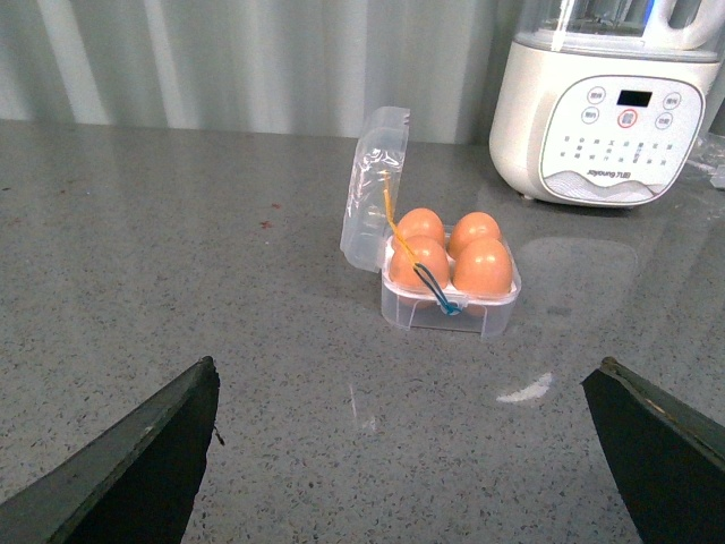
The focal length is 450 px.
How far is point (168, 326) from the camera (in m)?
0.319
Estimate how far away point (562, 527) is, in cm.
21.2
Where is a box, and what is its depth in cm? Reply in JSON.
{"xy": [378, 150], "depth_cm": 27.3}
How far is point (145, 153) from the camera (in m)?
0.635
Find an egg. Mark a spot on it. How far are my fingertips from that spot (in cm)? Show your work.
Where the fingertips would meet: pixel (401, 374), depth ≈ 10.2 cm
Egg: pixel (477, 226), depth ≈ 34.7 cm
Forward = object depth - fingertip depth = 34.7 - 10.2 = 24.5 cm
Right of the fingertips ≈ 8.0 cm
Down from the fingertips ≈ -6.2 cm
Total distance = √(forward² + right² + down²) = √(24.5² + 8.0² + (-6.2)²) = 26.5 cm
